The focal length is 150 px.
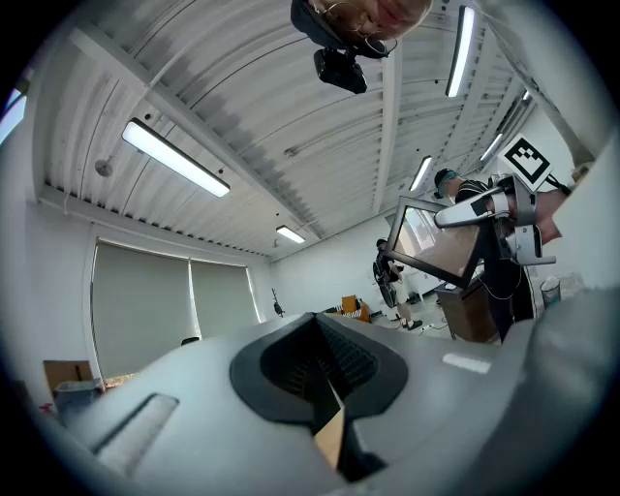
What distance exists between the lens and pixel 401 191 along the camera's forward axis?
11.225ft

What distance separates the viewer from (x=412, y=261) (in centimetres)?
21.7

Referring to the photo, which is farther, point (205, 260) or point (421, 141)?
point (205, 260)

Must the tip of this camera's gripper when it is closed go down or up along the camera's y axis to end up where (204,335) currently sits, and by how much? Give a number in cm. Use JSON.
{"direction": "down", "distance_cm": 158.6}

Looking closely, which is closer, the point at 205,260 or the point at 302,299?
the point at 205,260

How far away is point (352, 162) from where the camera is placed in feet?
6.703

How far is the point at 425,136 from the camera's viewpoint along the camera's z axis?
1760 millimetres

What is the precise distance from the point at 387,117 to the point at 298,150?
1206 mm

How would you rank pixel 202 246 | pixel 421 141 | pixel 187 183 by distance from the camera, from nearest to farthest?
pixel 187 183 → pixel 421 141 → pixel 202 246

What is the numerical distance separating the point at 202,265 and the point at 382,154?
3.942m

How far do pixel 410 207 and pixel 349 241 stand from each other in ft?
13.535

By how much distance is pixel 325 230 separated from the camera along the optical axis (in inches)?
164.54

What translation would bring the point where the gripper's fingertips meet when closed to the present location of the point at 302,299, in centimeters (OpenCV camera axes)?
(-27.7, 158.9, 411.2)

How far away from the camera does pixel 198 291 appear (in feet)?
7.610

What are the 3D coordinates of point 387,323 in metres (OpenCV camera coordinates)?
(1.662, 1.700, 2.751)

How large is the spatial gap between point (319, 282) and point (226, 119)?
4074mm

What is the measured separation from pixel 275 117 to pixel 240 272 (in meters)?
3.501

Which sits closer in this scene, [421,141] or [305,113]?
[305,113]

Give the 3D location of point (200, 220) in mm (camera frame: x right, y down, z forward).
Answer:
(-1834, -410, 2042)

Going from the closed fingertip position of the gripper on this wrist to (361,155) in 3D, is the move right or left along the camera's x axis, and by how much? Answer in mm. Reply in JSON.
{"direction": "right", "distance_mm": 756}

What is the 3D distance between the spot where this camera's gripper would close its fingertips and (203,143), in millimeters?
1570

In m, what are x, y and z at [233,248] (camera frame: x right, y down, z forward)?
(-1.913, 0.079, 3.346)

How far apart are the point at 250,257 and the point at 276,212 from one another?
1849mm

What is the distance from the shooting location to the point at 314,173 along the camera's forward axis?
6.748 ft

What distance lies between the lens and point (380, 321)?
3.071 m

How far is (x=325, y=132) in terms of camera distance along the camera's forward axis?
1.459 metres

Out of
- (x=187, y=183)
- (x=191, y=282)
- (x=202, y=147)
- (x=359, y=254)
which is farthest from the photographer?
(x=359, y=254)
